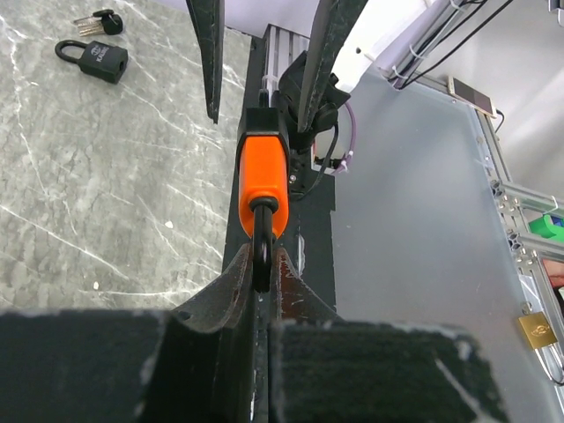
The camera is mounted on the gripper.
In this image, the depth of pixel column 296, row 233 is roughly 48.7 centimetres.
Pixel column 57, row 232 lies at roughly 37.9 centimetres from the camera.
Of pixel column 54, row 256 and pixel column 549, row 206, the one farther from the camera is pixel column 549, row 206.
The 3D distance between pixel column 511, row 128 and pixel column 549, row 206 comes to 40.6 centimetres.
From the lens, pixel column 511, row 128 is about 103.6 centimetres away.
